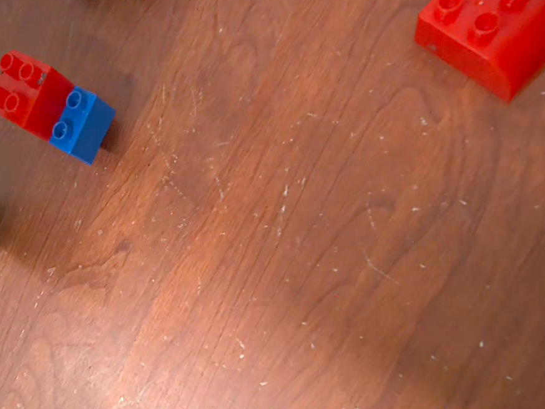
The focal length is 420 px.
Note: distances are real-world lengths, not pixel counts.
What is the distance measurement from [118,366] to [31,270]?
0.265 ft

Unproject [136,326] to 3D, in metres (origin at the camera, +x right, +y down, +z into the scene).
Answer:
(-0.073, 0.061, 0.212)

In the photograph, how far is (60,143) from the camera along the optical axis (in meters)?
0.199

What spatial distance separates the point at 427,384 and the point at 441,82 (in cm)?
12.1

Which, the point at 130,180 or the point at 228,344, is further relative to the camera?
the point at 130,180

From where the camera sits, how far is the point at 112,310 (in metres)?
0.216

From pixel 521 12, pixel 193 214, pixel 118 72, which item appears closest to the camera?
pixel 521 12

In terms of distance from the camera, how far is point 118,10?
25.1cm

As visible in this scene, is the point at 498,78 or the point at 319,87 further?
the point at 319,87

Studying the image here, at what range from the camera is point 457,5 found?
0.193 m

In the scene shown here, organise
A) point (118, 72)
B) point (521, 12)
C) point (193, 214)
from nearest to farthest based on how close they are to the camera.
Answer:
point (521, 12), point (193, 214), point (118, 72)

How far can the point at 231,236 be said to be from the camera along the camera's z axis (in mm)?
212

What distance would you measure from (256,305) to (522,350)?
0.103m

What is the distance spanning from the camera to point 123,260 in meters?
0.220

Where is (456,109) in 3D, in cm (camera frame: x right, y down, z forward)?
(7.4, -3.7, 20.5)

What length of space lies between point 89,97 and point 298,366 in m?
0.157

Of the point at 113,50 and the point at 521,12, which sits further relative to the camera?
the point at 113,50

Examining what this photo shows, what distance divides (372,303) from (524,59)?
10.6 centimetres

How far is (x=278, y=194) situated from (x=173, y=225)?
5.7 cm

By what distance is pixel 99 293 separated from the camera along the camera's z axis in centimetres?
21.9

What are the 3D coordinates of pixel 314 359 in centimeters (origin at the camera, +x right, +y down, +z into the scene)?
(1.7, 6.5, 19.3)

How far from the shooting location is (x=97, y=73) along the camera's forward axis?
0.246 meters

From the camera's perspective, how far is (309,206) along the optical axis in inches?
8.17
